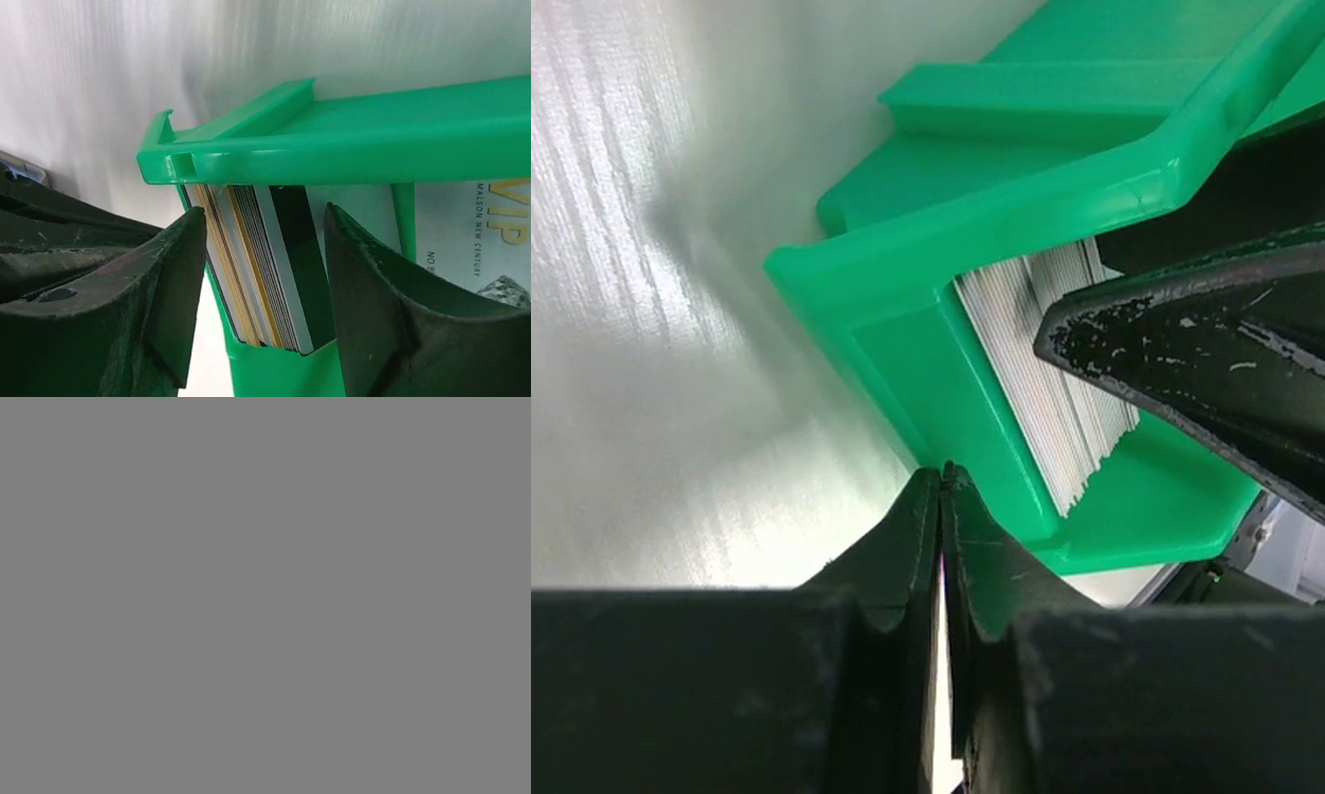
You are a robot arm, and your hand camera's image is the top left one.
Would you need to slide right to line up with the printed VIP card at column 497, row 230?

yes

